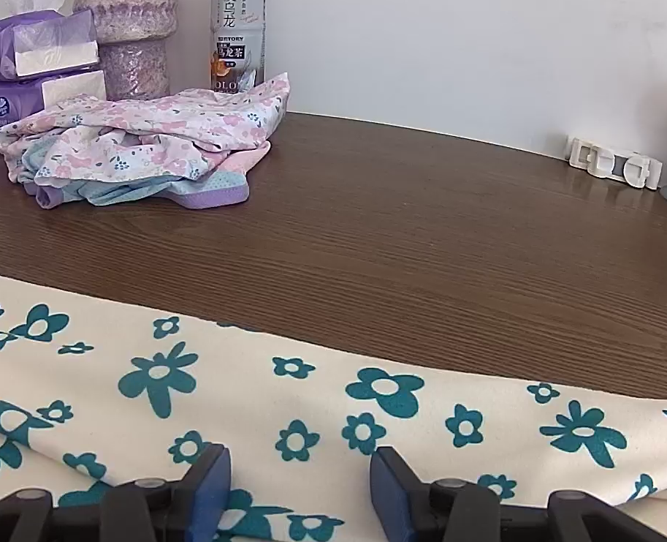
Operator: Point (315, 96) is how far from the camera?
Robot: 64.3 cm
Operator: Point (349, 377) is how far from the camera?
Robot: 19.2 cm
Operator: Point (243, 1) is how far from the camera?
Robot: 55.8 cm
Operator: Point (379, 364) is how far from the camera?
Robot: 20.1 cm
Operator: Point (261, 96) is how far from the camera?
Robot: 51.3 cm
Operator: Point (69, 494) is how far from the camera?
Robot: 14.3 cm
